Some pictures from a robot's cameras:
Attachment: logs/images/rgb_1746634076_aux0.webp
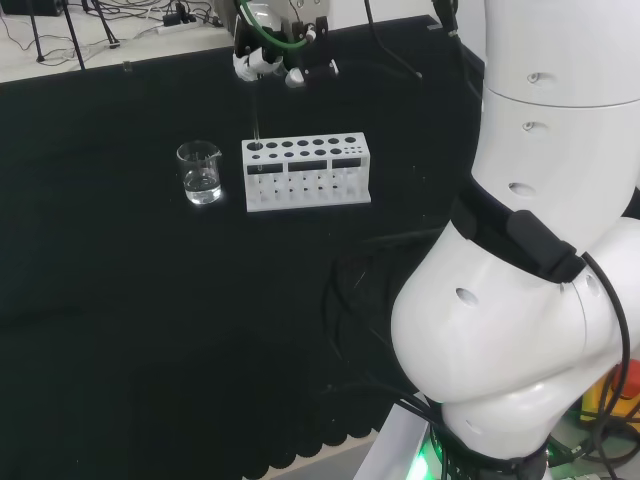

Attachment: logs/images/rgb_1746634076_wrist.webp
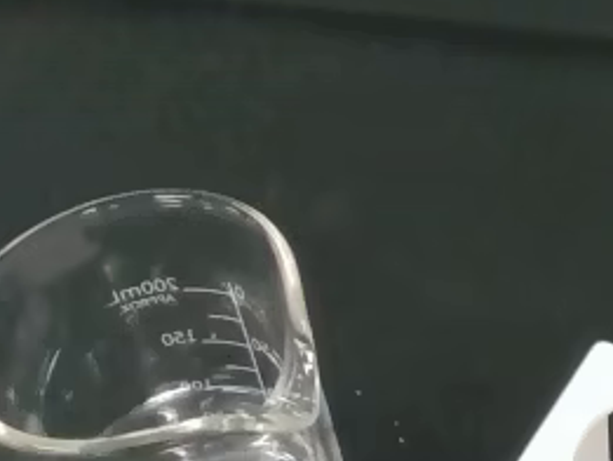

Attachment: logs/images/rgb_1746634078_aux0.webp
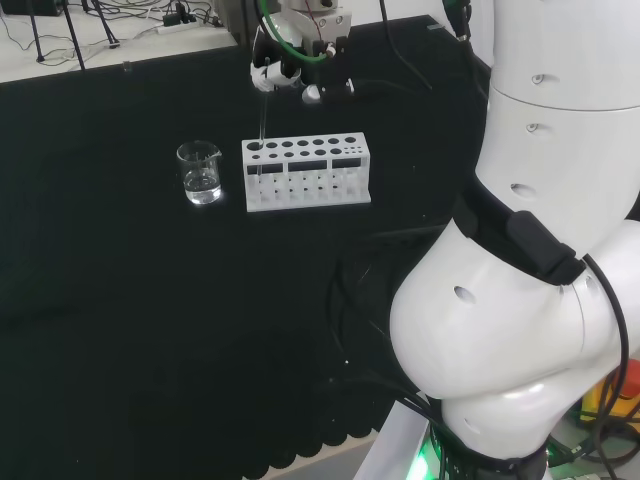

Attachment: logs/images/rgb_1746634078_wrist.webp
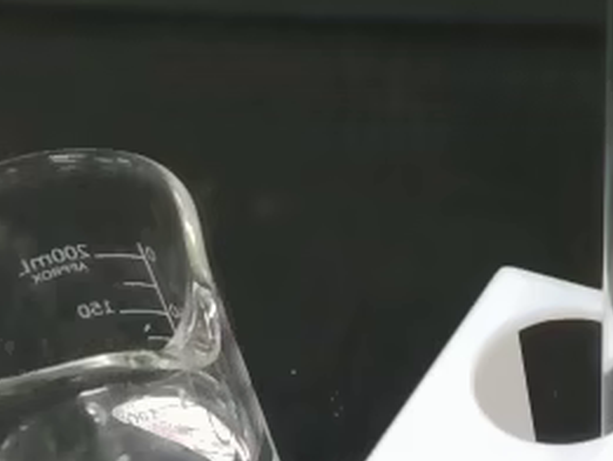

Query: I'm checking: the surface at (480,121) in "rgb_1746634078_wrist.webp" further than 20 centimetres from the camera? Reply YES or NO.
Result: YES
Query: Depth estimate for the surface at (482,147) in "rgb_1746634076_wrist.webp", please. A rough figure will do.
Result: 45 centimetres
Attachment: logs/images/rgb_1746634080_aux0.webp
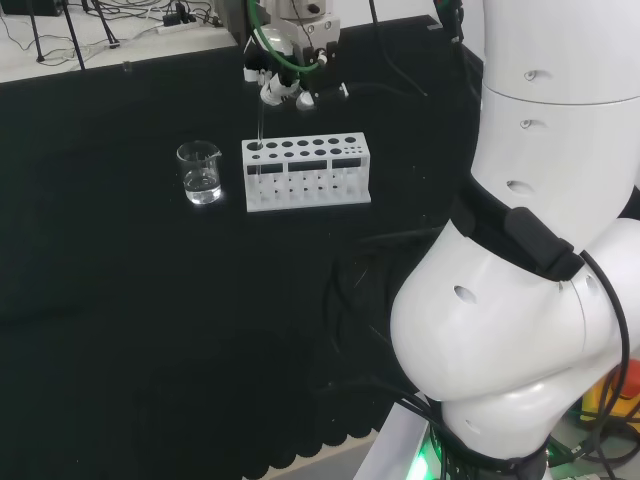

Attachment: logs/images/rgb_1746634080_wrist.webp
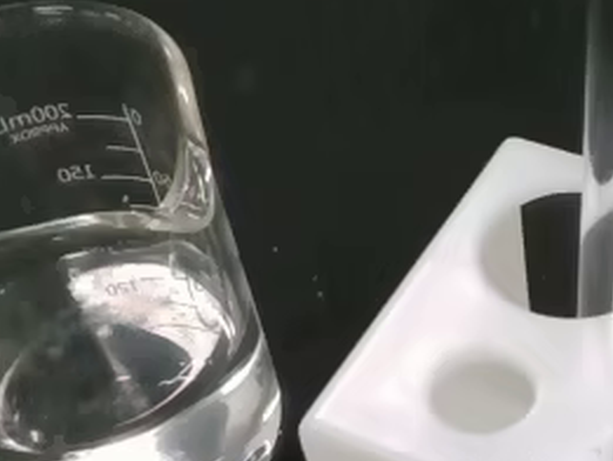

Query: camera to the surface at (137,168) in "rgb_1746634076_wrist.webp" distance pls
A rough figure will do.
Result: 47 centimetres
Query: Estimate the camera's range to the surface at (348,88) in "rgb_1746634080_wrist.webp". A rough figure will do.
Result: 41 centimetres
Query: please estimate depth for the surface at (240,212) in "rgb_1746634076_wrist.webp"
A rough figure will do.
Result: 29 centimetres
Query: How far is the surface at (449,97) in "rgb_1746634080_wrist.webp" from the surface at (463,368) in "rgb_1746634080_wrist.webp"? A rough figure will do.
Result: 20 centimetres
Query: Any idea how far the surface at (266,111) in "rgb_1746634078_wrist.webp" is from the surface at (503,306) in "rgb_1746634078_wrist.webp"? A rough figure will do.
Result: 23 centimetres
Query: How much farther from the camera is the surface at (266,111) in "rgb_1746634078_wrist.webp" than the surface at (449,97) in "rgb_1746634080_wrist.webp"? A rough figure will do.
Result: 7 centimetres
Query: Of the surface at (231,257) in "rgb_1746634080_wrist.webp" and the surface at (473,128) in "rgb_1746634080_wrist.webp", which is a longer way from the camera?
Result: the surface at (473,128) in "rgb_1746634080_wrist.webp"
